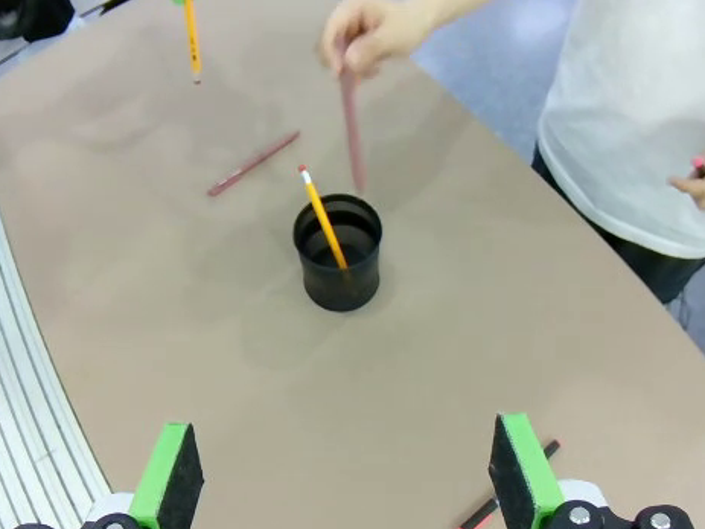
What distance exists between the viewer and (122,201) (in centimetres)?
65.5

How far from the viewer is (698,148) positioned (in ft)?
1.791

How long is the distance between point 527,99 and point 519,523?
2.119 meters

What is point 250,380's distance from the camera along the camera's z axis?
54.7 cm

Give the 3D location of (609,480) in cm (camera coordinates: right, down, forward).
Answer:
(26.0, 21.5, 48.5)

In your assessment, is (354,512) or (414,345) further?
(414,345)

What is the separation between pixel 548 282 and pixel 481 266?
7.8cm

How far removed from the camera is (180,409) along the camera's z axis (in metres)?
0.533

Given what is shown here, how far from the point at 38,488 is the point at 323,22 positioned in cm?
79.4

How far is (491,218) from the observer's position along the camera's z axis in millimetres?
628

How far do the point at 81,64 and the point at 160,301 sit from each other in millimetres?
475

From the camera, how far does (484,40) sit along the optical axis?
217.3 cm

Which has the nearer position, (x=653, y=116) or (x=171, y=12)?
(x=653, y=116)

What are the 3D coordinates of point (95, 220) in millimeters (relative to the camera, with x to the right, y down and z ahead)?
(-324, -57, 644)

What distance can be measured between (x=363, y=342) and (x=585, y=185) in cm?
40.2

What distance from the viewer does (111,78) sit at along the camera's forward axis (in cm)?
76.3

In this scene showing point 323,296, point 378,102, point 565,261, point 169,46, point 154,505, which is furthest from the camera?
point 169,46

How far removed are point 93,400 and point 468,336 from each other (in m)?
0.405

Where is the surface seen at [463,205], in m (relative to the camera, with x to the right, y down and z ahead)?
(0.130, -0.070, 0.638)

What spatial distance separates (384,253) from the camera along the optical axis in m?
0.611

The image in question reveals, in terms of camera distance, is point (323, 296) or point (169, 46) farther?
point (169, 46)

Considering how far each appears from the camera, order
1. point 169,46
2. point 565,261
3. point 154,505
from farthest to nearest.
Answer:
point 169,46
point 565,261
point 154,505

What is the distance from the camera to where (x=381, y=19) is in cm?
52.9
